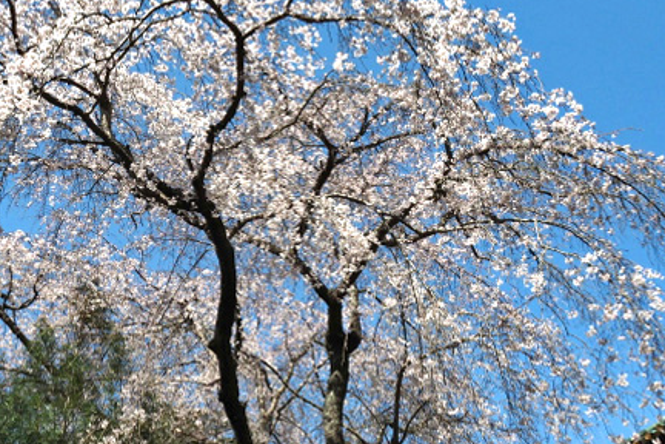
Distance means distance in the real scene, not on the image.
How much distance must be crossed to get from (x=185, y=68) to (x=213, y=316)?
11.1ft

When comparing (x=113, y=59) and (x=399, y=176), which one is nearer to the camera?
(x=113, y=59)

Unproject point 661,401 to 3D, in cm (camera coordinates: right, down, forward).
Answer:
(271, 148, 671)

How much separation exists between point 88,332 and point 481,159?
22.0ft

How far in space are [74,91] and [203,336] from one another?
3274mm

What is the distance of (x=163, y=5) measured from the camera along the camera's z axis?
6.65 meters

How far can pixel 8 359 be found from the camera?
13.1m

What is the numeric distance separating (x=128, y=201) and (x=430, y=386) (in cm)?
412

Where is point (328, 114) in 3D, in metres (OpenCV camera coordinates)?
(-0.05, -1.27, 9.19)

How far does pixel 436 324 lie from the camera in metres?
6.38

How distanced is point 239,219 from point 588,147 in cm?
360

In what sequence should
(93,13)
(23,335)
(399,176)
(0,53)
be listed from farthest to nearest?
(23,335) → (399,176) → (0,53) → (93,13)

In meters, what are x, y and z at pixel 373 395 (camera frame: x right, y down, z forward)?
(0.58, 2.50, 11.50)

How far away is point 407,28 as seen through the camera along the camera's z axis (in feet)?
22.5

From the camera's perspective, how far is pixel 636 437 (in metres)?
6.98

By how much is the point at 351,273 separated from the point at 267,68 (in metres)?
2.25

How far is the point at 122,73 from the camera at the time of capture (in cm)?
826

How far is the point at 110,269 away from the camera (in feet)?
38.3

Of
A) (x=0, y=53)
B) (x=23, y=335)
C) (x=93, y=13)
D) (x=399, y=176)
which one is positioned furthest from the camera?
(x=23, y=335)

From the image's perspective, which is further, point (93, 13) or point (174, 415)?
point (174, 415)

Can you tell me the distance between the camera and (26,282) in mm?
12567

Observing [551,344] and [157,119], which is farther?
[157,119]

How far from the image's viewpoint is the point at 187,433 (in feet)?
34.0
